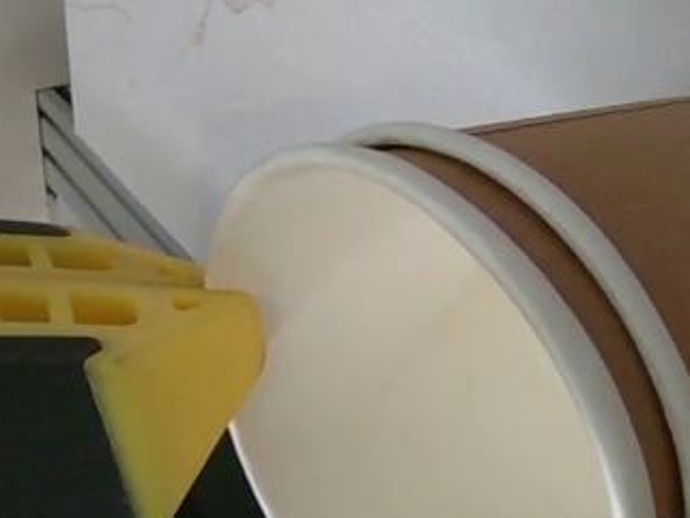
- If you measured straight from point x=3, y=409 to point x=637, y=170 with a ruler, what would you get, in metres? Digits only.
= 0.089
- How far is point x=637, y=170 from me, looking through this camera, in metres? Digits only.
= 0.112
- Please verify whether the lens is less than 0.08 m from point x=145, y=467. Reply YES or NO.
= NO
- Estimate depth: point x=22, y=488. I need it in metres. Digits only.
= 0.115
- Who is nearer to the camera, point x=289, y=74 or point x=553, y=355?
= point x=553, y=355
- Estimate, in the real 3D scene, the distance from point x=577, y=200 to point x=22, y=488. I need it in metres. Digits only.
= 0.083
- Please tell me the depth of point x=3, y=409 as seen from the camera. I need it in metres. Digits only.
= 0.110
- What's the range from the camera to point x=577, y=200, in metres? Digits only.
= 0.100
